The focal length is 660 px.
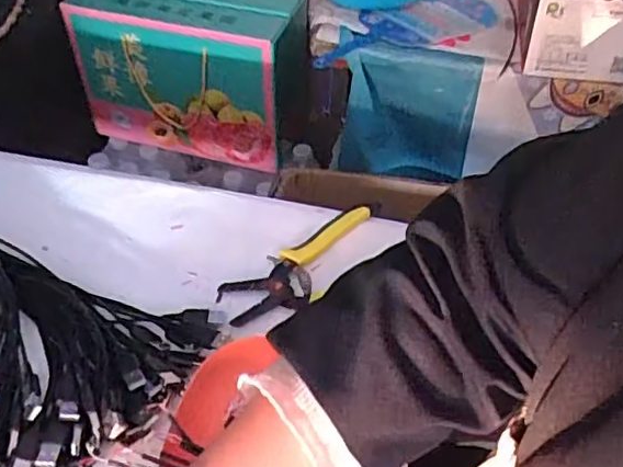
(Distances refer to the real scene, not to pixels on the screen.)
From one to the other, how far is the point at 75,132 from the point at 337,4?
0.531m

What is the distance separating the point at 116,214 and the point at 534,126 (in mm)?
470

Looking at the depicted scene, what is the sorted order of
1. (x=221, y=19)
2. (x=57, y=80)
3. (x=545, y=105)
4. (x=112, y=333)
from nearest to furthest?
1. (x=112, y=333)
2. (x=545, y=105)
3. (x=221, y=19)
4. (x=57, y=80)

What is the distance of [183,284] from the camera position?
54.8 cm

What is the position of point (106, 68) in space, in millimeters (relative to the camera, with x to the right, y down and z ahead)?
(-308, -249, 999)

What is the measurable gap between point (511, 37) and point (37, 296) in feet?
1.854

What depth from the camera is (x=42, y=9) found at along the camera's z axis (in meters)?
0.954

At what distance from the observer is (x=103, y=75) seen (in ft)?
3.314

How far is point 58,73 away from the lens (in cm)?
102.6

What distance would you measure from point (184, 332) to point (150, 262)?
0.293 feet

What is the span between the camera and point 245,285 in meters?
0.538

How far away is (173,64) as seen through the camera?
946mm

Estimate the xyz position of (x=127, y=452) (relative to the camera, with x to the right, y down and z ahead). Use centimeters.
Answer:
(-11.2, 13.3, 40.8)

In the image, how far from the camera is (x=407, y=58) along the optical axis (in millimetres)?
740

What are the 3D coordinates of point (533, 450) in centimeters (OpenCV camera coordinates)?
(10.2, 10.0, 30.1)

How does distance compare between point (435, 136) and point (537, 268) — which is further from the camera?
point (435, 136)

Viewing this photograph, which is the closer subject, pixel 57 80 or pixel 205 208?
pixel 205 208

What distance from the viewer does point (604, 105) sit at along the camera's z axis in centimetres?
71.6

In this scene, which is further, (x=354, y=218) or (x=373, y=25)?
(x=373, y=25)

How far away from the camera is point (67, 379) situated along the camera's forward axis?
451 mm

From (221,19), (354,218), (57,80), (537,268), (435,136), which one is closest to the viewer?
(537,268)

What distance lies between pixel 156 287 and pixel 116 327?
0.161ft

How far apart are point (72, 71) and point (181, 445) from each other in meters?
0.767
